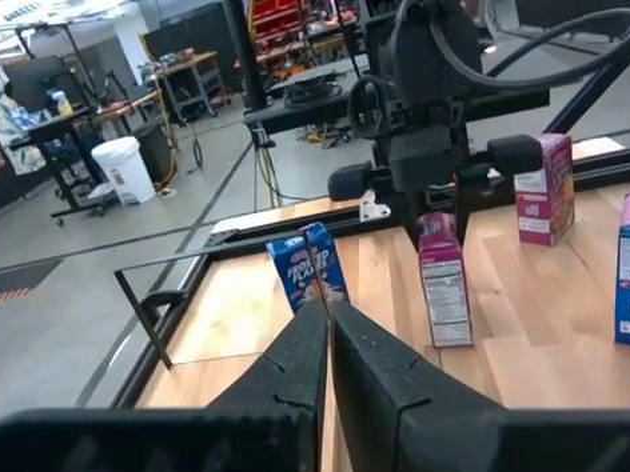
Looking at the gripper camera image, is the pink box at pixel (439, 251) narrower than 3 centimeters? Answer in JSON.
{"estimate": false}
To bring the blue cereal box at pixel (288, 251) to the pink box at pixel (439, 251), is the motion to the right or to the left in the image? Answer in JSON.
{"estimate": "right"}
